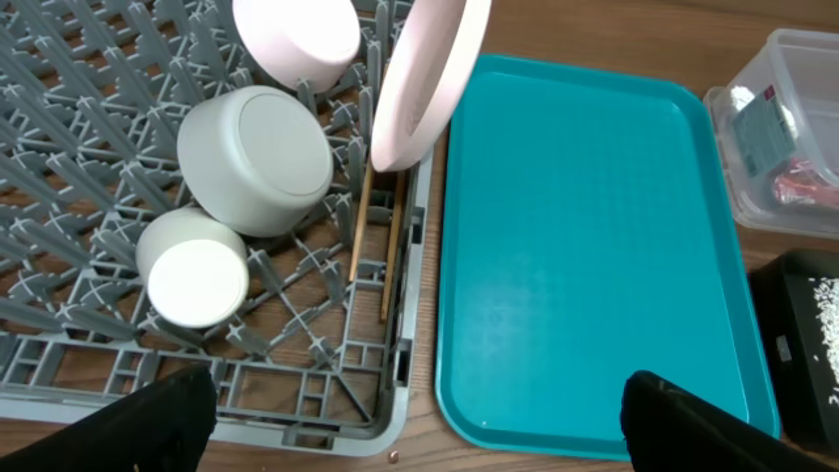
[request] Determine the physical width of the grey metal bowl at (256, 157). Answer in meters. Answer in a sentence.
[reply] The physical width of the grey metal bowl at (256, 157) comes out to 0.105 m.
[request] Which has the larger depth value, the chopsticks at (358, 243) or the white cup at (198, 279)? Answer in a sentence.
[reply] Of the chopsticks at (358, 243) and the white cup at (198, 279), the one with the larger depth is the chopsticks.
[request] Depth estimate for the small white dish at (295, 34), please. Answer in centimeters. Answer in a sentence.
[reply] In camera coordinates, the small white dish at (295, 34) has a depth of 35.3 cm.
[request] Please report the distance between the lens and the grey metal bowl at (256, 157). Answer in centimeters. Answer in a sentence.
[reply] The depth of the grey metal bowl at (256, 157) is 28.9 cm.
